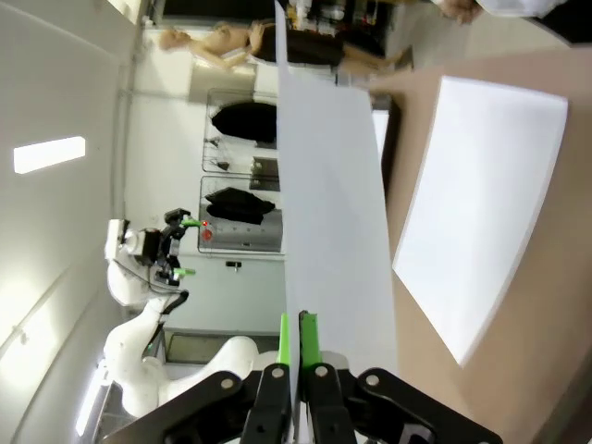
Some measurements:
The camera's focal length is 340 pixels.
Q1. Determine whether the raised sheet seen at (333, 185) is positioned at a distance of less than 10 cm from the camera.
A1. no

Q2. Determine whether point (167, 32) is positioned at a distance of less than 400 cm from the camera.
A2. yes

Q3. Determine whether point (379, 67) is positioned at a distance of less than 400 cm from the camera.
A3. yes

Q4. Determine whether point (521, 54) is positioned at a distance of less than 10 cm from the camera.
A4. no

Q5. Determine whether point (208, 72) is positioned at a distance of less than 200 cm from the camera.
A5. no

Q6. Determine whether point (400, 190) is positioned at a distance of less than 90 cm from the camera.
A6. yes

